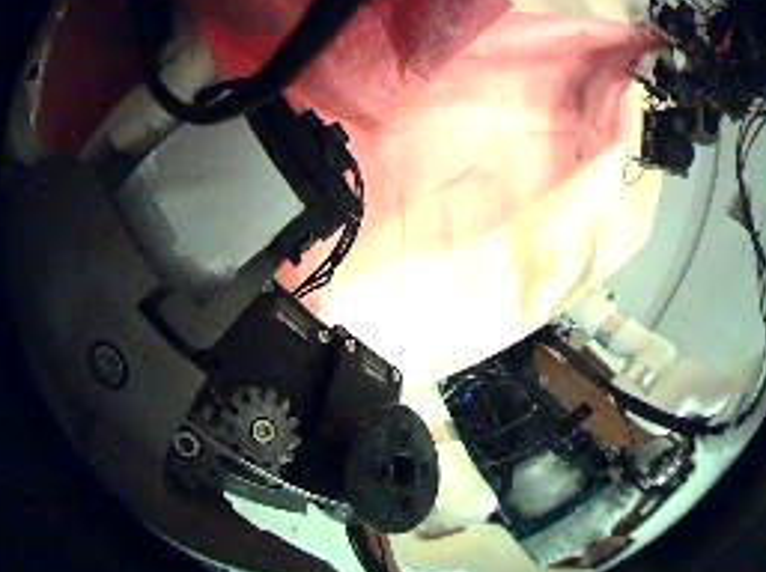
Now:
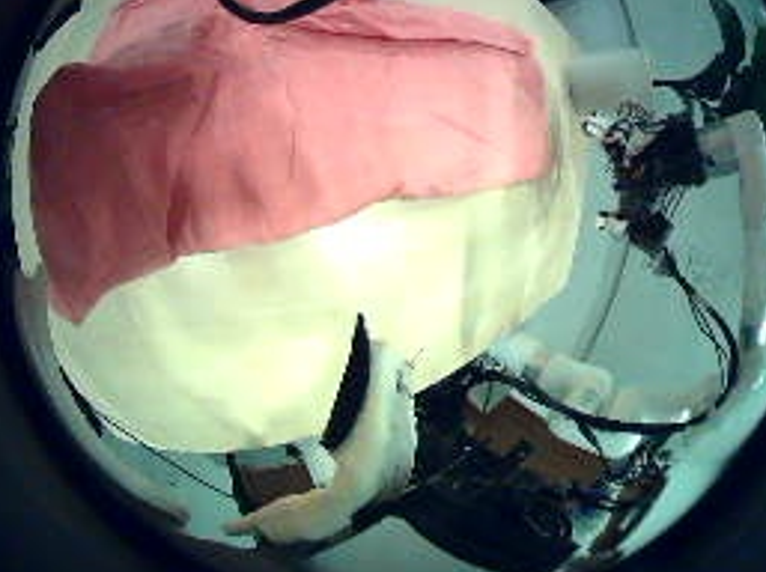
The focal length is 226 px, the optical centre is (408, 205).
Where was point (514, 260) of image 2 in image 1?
[594, 229]
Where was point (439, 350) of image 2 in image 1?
[519, 317]
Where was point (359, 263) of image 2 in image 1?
[446, 260]
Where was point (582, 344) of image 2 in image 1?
[659, 300]
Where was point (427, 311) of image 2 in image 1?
[509, 287]
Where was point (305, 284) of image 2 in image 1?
[402, 283]
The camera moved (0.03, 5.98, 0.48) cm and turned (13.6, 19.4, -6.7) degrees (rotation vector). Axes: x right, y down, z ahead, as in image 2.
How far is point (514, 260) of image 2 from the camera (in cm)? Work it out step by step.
Match in image 1: (594, 229)
Lens distortion: too large to triangulate
Depth ≈ 39.4 cm
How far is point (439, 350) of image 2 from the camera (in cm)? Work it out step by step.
Match in image 1: (519, 317)
Lens distortion: too large to triangulate
Depth ≈ 32.6 cm
